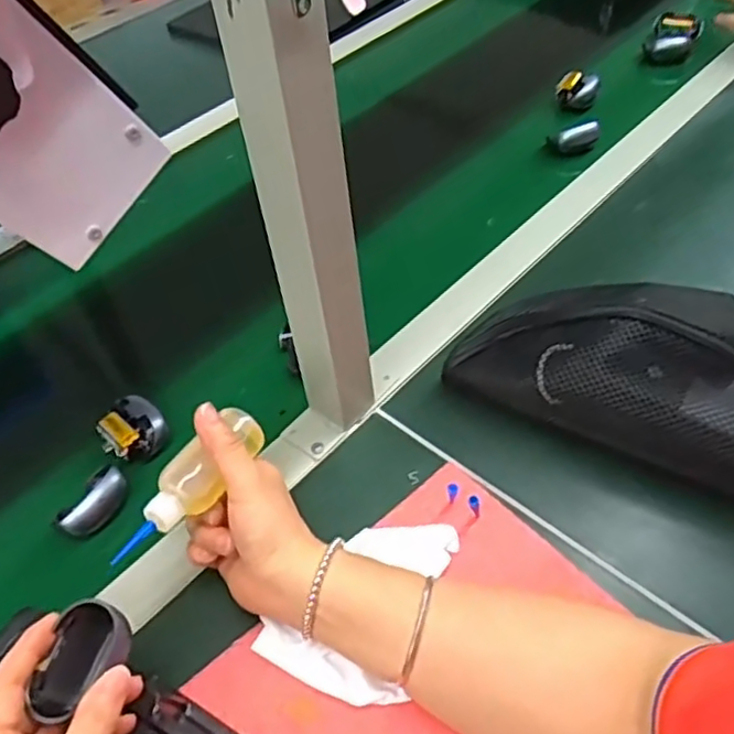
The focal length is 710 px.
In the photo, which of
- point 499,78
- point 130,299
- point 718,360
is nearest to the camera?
point 718,360

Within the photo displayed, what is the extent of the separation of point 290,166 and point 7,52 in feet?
0.44

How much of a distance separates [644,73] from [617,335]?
499mm

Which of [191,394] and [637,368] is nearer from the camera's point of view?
[637,368]

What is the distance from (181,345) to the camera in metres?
0.89

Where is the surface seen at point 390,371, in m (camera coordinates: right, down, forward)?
(0.019, 0.004, 0.567)

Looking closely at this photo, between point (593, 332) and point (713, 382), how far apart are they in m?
0.08

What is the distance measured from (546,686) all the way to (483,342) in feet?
0.84

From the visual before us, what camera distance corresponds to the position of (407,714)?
1.290ft

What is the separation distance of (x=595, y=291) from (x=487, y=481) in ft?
0.53

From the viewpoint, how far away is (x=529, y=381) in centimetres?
50.9

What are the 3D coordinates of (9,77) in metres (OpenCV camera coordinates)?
(-0.148, -0.120, 0.293)

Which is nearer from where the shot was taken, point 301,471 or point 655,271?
point 301,471

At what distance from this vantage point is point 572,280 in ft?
2.13

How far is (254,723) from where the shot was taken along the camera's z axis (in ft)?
1.32

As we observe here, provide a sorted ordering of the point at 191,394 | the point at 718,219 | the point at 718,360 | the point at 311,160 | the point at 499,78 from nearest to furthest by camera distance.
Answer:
1. the point at 311,160
2. the point at 718,360
3. the point at 191,394
4. the point at 718,219
5. the point at 499,78

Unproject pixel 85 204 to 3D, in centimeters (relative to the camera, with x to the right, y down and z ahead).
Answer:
(-14.7, -8.5, 36.8)

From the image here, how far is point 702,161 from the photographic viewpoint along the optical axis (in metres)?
0.66

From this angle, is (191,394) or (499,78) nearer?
(191,394)

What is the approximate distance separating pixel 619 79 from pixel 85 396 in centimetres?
76.3

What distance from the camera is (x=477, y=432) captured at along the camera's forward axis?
1.698 feet

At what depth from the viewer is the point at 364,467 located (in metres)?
0.52

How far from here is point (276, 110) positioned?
0.34 metres
